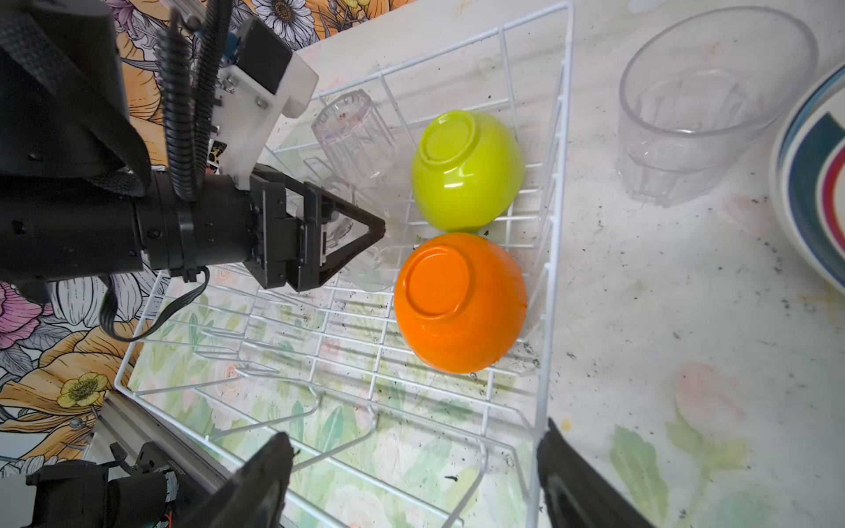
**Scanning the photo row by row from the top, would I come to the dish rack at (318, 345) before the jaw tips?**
yes

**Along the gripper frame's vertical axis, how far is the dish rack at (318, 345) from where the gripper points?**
14.1 centimetres down

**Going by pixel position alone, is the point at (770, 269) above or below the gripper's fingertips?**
above

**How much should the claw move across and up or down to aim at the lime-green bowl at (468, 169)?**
4.7 centimetres to the right / 5.3 centimetres up

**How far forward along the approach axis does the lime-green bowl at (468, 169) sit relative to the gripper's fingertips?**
19.3 centimetres

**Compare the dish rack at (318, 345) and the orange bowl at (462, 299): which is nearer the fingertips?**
the orange bowl

